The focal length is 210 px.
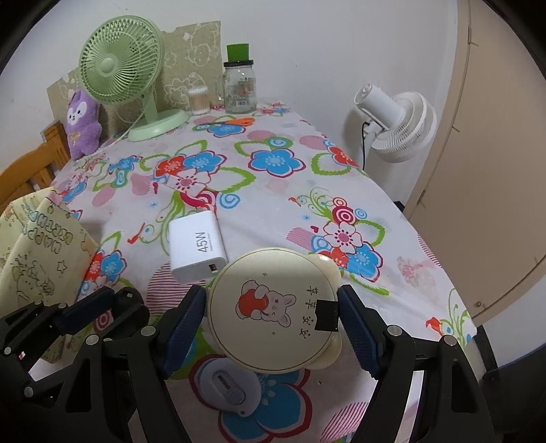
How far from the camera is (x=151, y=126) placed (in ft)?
1.279

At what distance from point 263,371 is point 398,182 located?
1.222 m

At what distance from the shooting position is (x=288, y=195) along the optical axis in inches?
9.50

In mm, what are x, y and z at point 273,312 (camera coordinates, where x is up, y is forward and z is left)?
(-42, 106, -1)

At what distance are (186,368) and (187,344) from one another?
63 mm

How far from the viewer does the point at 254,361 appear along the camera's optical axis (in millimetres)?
93

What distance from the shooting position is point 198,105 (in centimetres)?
45.7

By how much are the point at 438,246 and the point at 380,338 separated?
1305 millimetres

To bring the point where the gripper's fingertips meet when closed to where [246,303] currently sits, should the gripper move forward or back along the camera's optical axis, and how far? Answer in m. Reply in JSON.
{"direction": "back", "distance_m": 0.020}

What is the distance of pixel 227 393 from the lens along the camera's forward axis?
0.104 meters

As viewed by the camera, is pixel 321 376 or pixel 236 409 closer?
pixel 236 409

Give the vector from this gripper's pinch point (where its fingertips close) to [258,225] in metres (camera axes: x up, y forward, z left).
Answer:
(0.045, 0.080, 0.014)

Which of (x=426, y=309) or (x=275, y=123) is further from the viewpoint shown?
(x=275, y=123)

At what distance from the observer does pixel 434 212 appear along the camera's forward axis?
3.081 feet

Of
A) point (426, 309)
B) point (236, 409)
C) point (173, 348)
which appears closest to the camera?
point (173, 348)

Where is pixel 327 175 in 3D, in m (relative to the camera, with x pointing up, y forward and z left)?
(0.079, 0.271, -0.076)

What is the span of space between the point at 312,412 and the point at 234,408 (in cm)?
5.2

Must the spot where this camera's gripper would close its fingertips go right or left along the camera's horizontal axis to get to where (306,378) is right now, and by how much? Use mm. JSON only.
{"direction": "right", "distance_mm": 24}

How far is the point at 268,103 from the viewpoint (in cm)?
51.8

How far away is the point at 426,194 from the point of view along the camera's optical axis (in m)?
0.955

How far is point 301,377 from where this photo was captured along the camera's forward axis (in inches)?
4.70

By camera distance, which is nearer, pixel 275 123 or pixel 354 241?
pixel 354 241

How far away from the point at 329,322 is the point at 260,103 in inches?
23.35

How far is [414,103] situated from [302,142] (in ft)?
1.576

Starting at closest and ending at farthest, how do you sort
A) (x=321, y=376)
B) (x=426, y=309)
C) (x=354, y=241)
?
(x=321, y=376)
(x=426, y=309)
(x=354, y=241)

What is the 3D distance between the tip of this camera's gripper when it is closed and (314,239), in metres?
0.085

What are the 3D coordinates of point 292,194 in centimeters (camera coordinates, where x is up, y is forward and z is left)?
(4.5, 24.2, -2.5)
